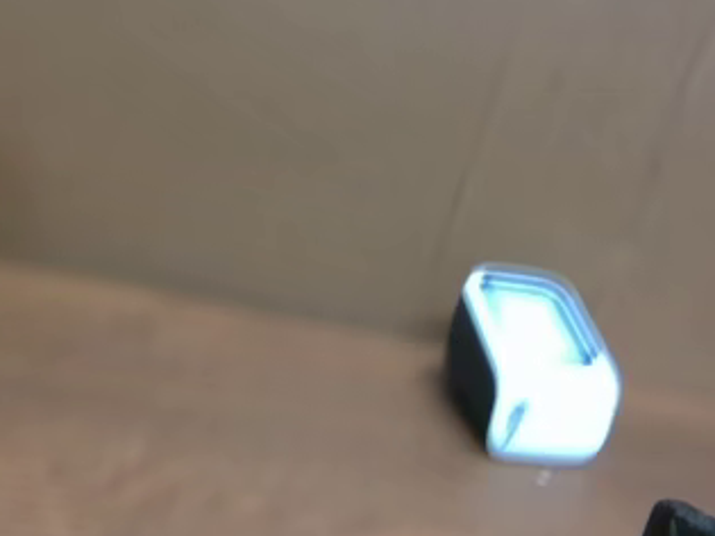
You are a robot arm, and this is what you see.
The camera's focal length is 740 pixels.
The point at column 71, row 355 lies at roughly 48.8 cm from the camera.
Along the camera's viewing axis, the point at column 101, row 148 is 58.2 cm out.
The camera's distance to the point at column 548, row 487 comes out to 49.9 cm.
From the viewpoint of this photo, the point at column 289, row 162 is 60.3 cm away.
The estimated depth of the point at column 525, row 187 from the camera is 63.1 cm.
